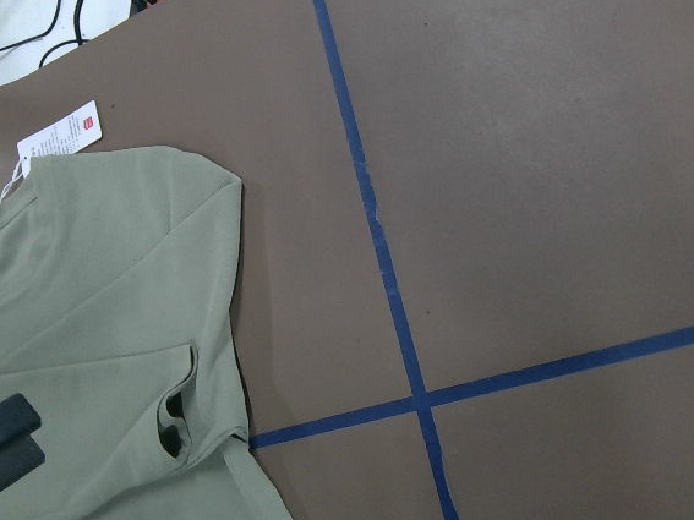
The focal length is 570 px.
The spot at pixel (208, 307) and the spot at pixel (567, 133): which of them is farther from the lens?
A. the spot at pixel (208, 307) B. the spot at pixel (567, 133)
A. the spot at pixel (208, 307)

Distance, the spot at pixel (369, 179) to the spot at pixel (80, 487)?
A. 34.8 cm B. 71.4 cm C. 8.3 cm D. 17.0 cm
A. 34.8 cm

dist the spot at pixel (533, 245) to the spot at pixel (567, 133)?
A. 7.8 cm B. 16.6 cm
A. 7.8 cm

